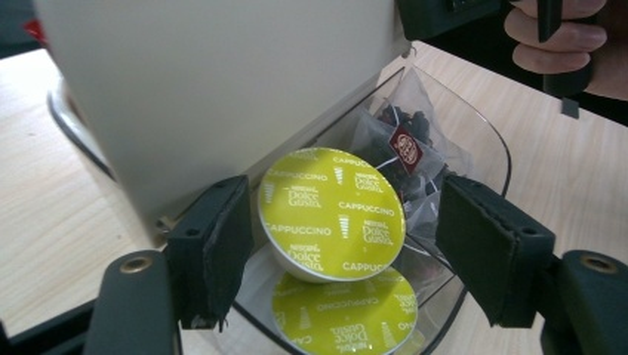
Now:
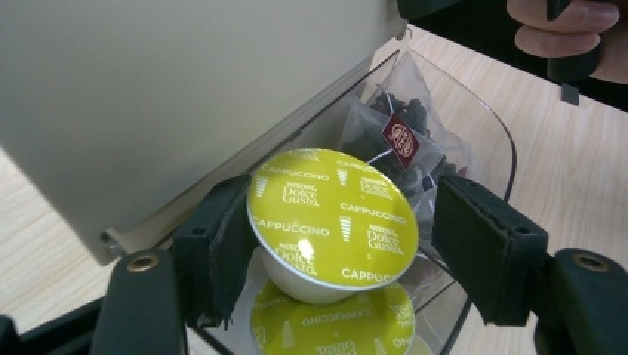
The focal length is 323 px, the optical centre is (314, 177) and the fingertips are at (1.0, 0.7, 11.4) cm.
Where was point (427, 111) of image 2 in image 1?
[430, 123]
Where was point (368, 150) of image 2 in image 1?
[375, 157]
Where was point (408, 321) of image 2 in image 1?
[411, 308]
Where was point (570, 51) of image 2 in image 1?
[564, 68]
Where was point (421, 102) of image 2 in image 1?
[424, 115]
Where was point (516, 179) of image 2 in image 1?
[513, 188]
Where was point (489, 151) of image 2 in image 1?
[489, 161]
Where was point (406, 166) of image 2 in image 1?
[410, 172]
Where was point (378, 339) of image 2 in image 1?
[385, 323]
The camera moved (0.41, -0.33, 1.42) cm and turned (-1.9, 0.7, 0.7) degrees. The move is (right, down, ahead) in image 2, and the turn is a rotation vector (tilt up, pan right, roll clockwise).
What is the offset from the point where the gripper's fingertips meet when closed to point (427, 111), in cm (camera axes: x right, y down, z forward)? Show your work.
Same point in image 1: (430, 123)
Lens distortion: small
Without the rotation = (430, 123) rotated by (1.9, -0.7, -0.7) degrees = (426, 111)
Disparity in x = 426 - 427 = -1 px, too small to triangulate
Depth by eye ≈ 16.4 cm
Right of the camera = (x - centre x) * depth / focal length = (427 - 314) * 16.4 / 323 = 5.7 cm
Down from the camera = (y - centre y) * depth / focal length = (111 - 177) * 16.4 / 323 = -3.4 cm
From the fingertips = (right, down, depth) - fingertips = (5.7, -3.4, 16.4) - (1.0, 0.7, 11.4) = (4.7, -4.1, 5.0) cm
Is that point where the fingertips would close? no
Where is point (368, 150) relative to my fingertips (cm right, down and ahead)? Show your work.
Same point in image 1: (375, 157)
Lens distortion: small
Without the rotation = (375, 157) rotated by (1.9, -0.7, -0.7) degrees = (371, 146)
Disparity in y = 146 - 150 = -4 px, too small to triangulate
Depth by eye ≈ 14.3 cm
Right of the camera = (x - centre x) * depth / focal length = (368 - 314) * 14.3 / 323 = 2.4 cm
Down from the camera = (y - centre y) * depth / focal length = (150 - 177) * 14.3 / 323 = -1.2 cm
From the fingertips = (right, down, depth) - fingertips = (2.4, -1.2, 14.3) - (1.0, 0.7, 11.4) = (1.4, -1.9, 2.9) cm
Is that point where the fingertips would close? no
